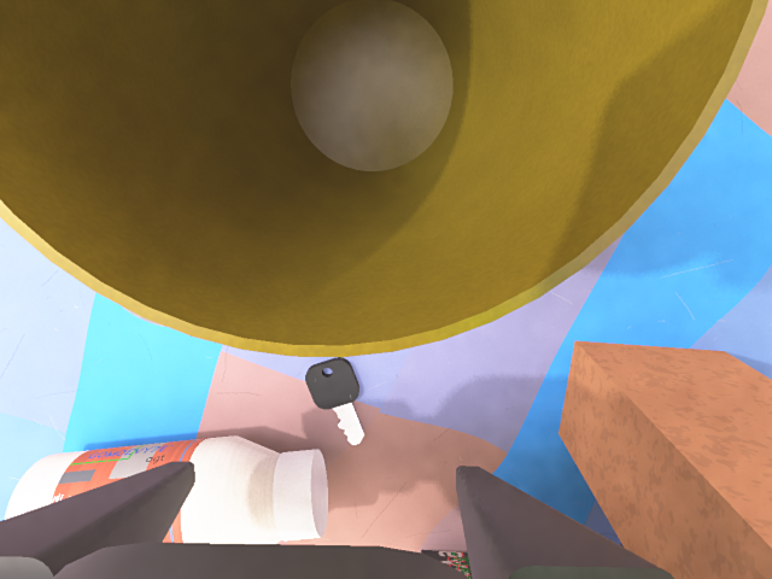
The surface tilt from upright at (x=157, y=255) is 1 deg.
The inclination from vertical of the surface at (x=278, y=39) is 12 deg.
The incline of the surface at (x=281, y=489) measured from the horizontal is 44 deg.
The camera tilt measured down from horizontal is 75 deg.
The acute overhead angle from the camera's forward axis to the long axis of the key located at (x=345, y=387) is 23 deg.
